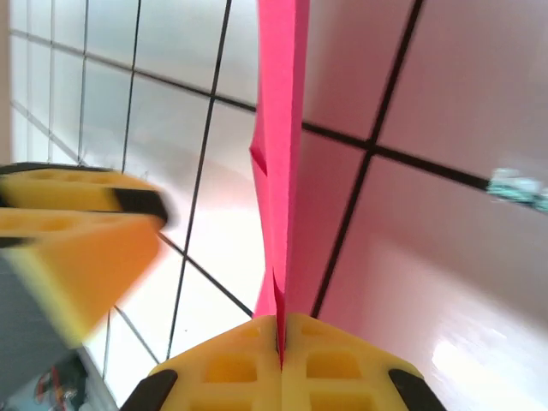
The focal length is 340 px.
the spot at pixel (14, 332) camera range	9.2 centimetres.
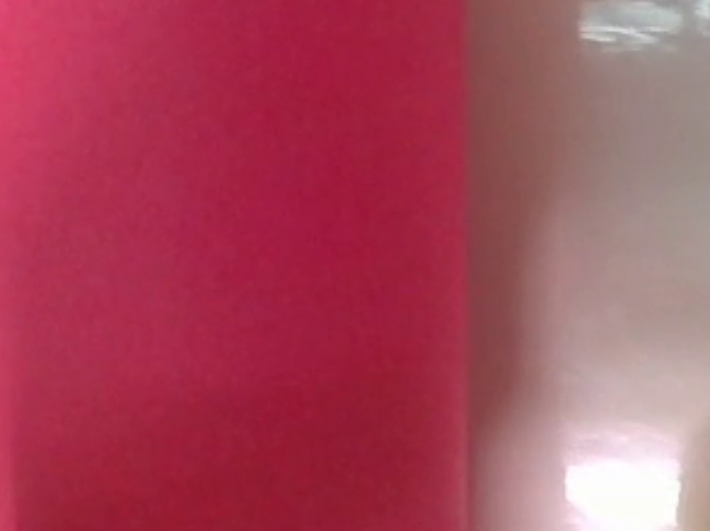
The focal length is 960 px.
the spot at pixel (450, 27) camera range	8.9 centimetres.
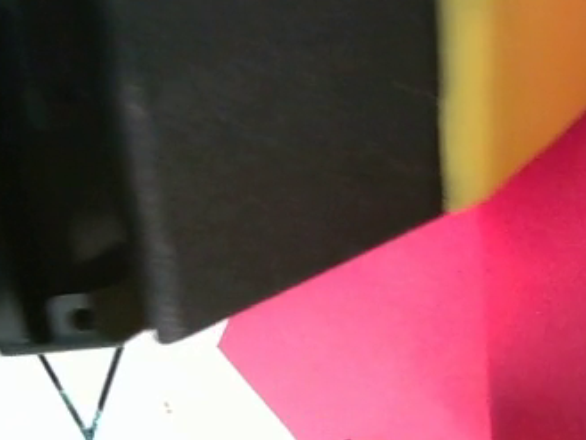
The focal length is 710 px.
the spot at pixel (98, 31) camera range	6.8 centimetres.
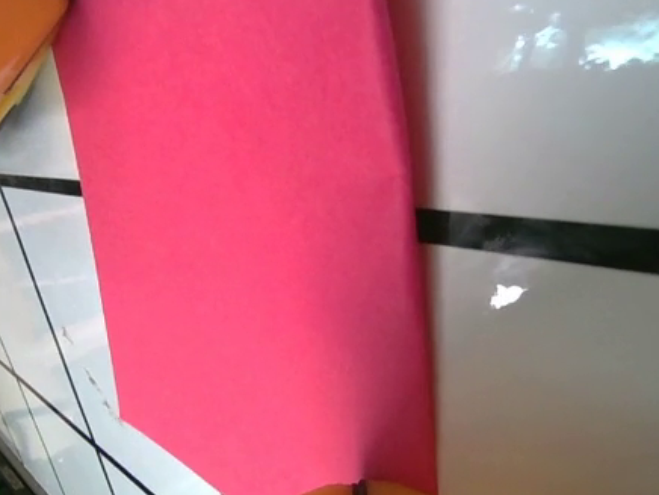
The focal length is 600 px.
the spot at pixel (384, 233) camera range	6.9 centimetres.
